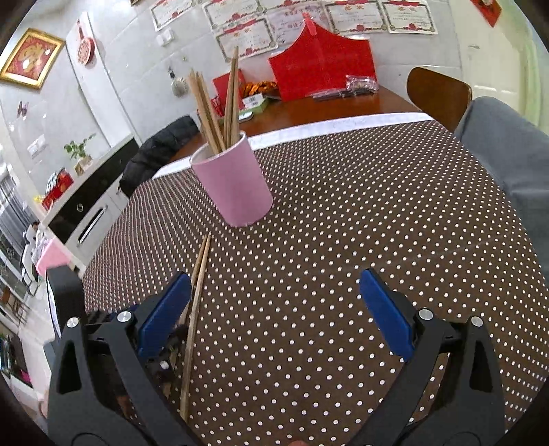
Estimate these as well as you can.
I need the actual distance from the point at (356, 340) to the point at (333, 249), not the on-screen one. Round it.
4 inches

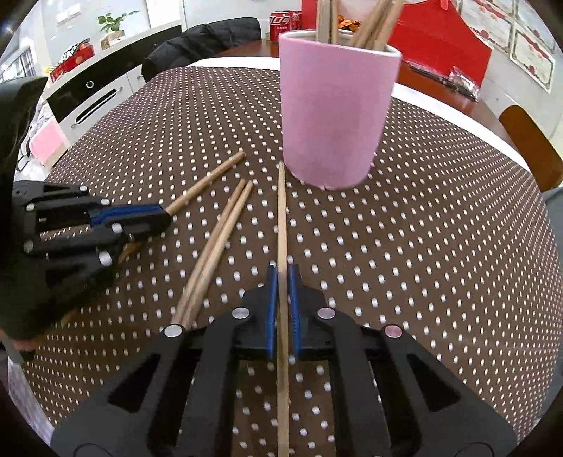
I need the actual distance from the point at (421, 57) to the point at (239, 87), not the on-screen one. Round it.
24 inches

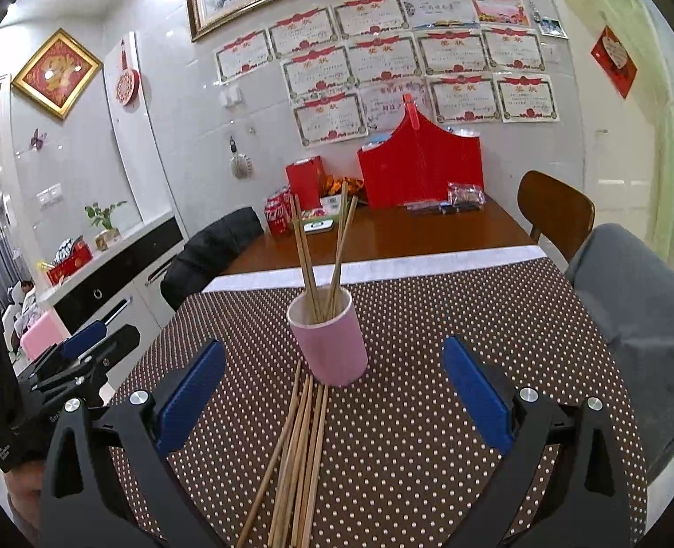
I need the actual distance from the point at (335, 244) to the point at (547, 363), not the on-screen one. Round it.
23 inches

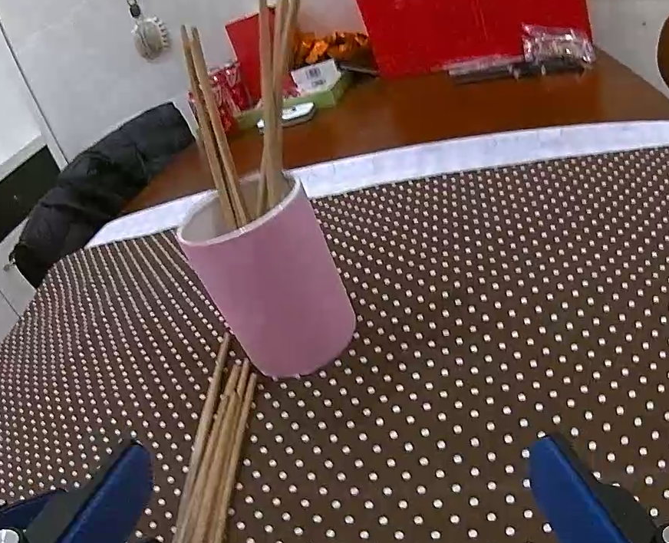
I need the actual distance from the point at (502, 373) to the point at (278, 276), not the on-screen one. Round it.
5 inches

